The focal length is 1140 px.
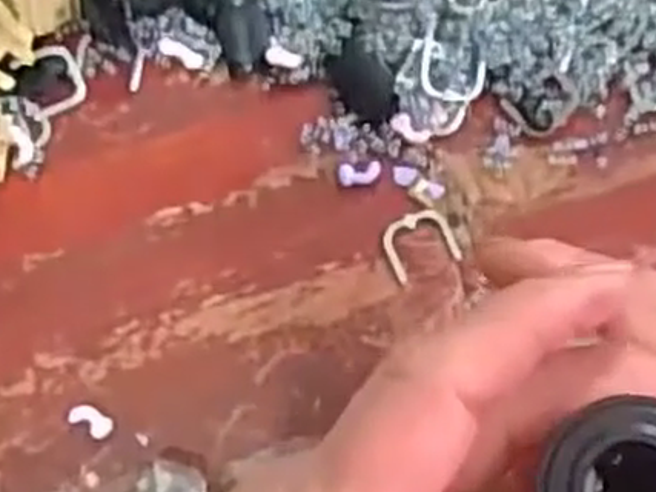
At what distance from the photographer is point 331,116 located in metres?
0.315

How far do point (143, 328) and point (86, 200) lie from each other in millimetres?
39

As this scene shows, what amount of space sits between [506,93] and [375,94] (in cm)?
3.6

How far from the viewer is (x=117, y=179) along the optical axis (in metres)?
0.319

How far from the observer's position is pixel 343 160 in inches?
12.34

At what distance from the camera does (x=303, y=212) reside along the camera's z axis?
313mm

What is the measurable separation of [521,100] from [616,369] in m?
0.135

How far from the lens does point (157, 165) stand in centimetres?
31.9

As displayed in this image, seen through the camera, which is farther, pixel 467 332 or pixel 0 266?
pixel 0 266

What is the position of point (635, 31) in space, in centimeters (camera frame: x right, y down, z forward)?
(8.5, -5.9, 31.0)

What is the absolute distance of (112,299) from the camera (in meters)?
0.312

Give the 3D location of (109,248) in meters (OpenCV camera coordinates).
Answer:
(-0.059, 0.001, 0.315)

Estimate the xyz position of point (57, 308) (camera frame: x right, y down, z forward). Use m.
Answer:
(-0.072, 0.017, 0.313)

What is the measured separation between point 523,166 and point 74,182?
12.4 centimetres

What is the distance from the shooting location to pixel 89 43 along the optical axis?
325mm

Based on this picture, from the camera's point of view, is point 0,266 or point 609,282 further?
point 0,266

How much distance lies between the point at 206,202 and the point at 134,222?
0.020 metres

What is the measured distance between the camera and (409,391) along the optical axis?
17.8 cm

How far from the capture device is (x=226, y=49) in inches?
12.59

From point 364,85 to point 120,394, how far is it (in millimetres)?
106
